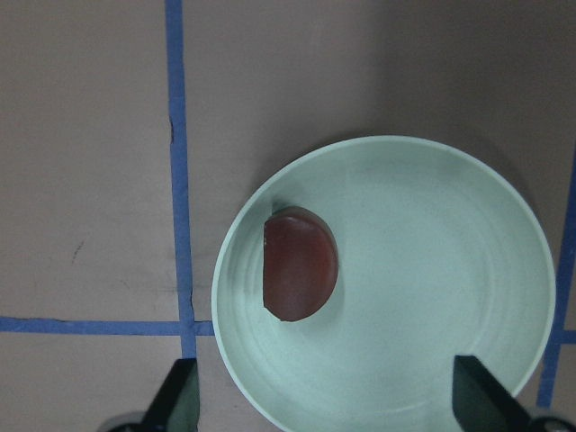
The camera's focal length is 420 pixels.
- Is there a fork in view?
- No, there is no fork in view.
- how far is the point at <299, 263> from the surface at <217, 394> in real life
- about 5.1 inches
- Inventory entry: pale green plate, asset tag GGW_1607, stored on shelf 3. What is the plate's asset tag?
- GGW_1607
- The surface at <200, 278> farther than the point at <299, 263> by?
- about 1.8 inches
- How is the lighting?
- Dim, with soft shadows.
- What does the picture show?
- A dark reddish-brown rounded object sits on a pale green plate, on a grey-brown surface marked with blue lines, with dark gripper parts at the bottom edge.
